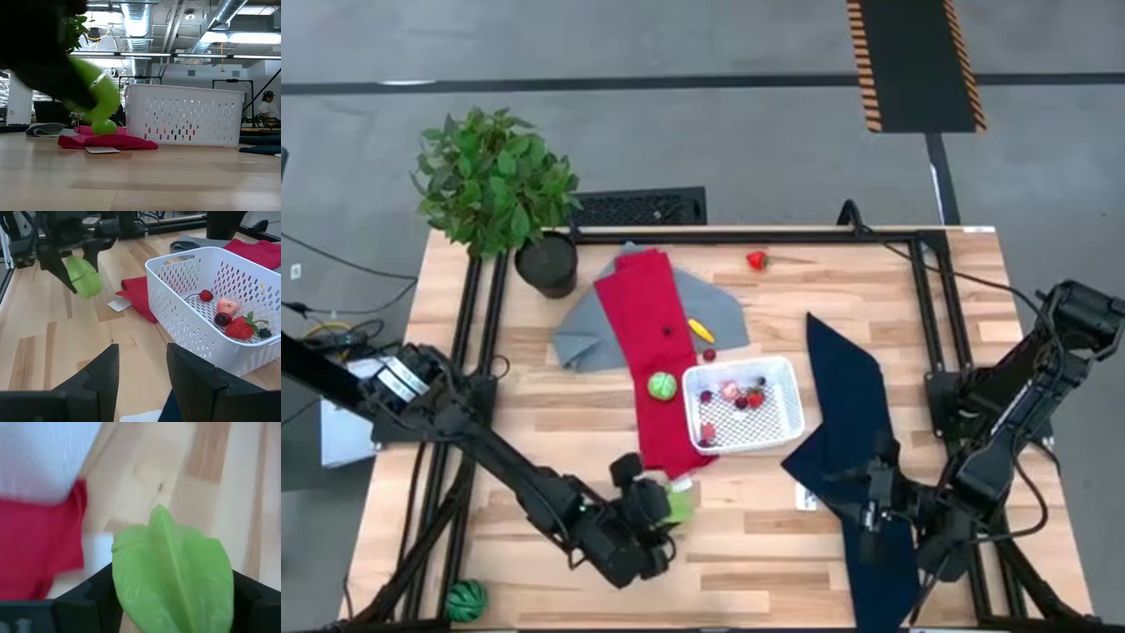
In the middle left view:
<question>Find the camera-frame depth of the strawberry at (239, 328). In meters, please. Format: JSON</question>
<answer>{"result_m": 0.280}</answer>
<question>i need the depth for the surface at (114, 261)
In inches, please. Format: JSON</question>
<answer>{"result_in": 20.1}</answer>
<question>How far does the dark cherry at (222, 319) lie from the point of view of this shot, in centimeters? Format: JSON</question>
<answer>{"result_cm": 30.1}</answer>
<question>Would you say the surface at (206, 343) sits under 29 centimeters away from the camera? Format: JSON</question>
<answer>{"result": true}</answer>
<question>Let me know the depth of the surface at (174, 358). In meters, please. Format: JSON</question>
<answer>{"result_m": 0.093}</answer>
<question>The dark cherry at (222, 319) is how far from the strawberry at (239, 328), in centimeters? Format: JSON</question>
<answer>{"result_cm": 2.9}</answer>
